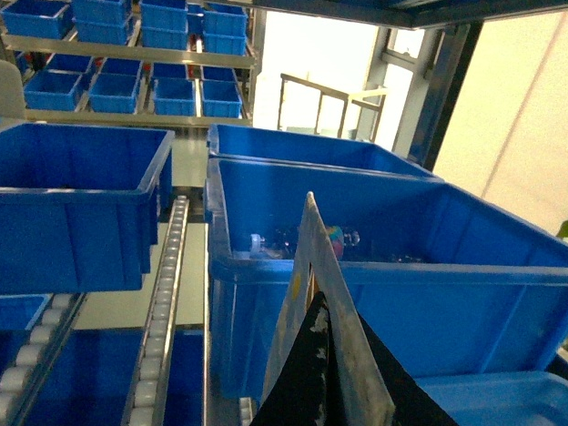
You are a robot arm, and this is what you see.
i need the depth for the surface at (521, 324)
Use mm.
about 418 millimetres
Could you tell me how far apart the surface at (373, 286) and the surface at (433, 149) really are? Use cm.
about 59.3 centimetres
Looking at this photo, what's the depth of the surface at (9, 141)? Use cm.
about 75.4 centimetres
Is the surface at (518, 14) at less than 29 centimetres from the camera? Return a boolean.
false
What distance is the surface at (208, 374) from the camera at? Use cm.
about 40.4 centimetres
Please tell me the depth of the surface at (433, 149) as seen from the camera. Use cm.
about 83.1 centimetres
